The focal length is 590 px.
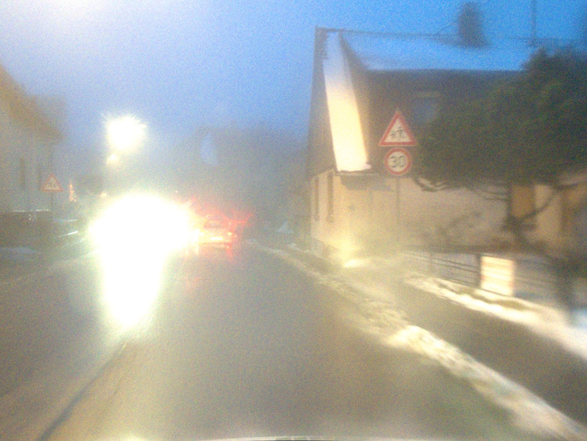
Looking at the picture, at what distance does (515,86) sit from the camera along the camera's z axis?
9.95 meters

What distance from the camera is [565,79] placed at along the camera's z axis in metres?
9.95

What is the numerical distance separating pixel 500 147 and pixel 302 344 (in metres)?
5.20

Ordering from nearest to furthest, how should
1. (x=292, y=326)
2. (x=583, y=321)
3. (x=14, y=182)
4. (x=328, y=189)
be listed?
1. (x=583, y=321)
2. (x=292, y=326)
3. (x=328, y=189)
4. (x=14, y=182)

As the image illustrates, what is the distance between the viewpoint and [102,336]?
762 centimetres

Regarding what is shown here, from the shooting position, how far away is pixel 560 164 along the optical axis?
998 centimetres

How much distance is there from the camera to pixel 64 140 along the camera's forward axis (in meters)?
22.9

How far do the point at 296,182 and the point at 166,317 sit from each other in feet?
55.7

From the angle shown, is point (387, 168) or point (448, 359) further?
point (387, 168)

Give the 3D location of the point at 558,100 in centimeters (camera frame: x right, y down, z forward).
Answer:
(407, -175, 911)

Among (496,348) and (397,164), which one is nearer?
(496,348)

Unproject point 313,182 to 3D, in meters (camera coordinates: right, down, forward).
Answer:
(0.78, -1.41, 23.22)

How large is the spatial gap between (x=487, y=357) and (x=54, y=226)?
65.8ft

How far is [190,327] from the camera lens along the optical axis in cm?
827

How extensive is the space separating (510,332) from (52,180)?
19.8m

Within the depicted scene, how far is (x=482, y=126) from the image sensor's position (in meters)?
11.2

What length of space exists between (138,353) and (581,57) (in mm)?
8192

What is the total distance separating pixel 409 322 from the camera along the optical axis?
802 cm

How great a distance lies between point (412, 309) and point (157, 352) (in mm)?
3978

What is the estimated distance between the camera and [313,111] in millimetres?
21843

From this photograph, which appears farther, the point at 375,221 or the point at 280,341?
the point at 375,221

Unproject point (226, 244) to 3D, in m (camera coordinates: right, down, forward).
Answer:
(-3.00, 1.04, 26.56)

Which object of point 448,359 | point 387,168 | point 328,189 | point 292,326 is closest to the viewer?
point 448,359
